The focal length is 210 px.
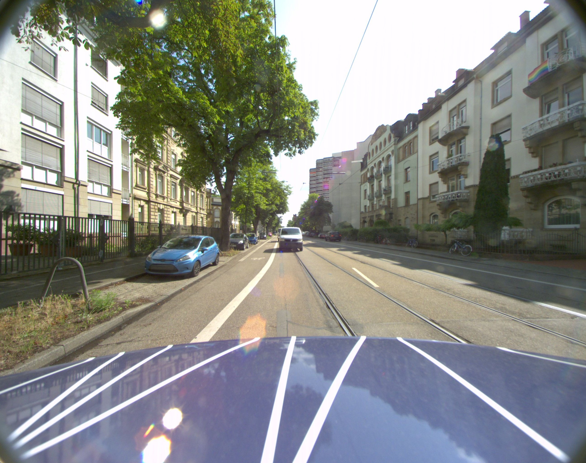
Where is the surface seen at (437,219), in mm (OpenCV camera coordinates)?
(17325, -1741, 24846)

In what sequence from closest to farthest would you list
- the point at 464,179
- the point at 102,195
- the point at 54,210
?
the point at 54,210, the point at 102,195, the point at 464,179

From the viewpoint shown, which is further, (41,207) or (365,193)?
(365,193)

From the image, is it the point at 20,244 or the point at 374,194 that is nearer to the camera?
the point at 20,244

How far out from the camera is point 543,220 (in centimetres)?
1405

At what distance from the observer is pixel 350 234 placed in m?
35.4

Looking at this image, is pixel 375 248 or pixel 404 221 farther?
pixel 404 221

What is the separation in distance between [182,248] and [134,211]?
1497 cm

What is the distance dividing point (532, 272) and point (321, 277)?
9155 millimetres

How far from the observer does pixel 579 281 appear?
7270 millimetres

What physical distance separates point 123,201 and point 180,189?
10.9m

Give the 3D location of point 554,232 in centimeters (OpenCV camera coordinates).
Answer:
(1688, -7, 1337)

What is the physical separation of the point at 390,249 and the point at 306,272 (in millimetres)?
13393

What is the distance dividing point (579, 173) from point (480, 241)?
686 centimetres

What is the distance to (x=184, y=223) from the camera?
30.3 metres

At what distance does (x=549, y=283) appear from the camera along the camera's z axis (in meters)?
6.93

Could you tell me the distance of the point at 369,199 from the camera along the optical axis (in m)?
40.2

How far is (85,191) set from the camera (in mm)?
14602

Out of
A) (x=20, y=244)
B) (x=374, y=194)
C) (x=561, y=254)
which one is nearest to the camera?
(x=20, y=244)

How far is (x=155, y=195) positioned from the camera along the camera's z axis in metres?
22.6

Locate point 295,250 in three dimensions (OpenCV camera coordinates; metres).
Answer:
(0.15, 1.45, 17.48)

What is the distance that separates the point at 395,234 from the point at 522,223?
11.9 metres

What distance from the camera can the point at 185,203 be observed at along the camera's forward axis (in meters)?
28.9
